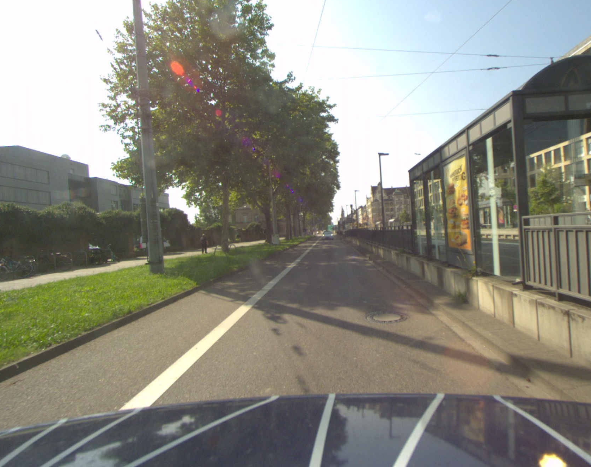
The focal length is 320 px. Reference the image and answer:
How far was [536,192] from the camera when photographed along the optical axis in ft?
128

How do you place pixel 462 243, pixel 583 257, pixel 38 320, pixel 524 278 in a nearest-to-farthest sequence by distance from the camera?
pixel 583 257 < pixel 524 278 < pixel 462 243 < pixel 38 320

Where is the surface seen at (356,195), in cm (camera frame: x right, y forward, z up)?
(611, 3053, 365)

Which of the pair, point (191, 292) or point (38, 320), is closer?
point (38, 320)

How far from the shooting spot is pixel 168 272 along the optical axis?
47.5 feet

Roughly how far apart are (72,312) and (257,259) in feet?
34.1

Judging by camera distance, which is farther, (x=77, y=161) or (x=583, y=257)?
(x=77, y=161)

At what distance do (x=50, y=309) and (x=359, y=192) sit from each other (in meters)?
26.2

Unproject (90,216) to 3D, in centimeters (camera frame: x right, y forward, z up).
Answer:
(-1276, 2209, 110)

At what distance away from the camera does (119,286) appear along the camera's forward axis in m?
10.5

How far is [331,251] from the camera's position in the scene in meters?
23.7

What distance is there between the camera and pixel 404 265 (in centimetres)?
986

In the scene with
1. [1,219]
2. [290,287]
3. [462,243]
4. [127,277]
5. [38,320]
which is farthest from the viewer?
[1,219]

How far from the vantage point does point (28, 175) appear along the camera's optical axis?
59.9 meters

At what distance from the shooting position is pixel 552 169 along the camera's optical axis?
37400 millimetres

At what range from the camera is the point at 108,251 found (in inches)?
845

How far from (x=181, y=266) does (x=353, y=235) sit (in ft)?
73.7

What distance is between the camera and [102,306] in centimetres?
759

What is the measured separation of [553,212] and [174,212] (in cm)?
5407

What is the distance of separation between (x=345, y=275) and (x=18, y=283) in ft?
42.5

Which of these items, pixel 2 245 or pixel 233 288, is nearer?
pixel 233 288

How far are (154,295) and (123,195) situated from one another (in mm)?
86249

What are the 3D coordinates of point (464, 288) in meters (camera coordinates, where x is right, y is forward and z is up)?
(3.05, 5.43, -0.98)
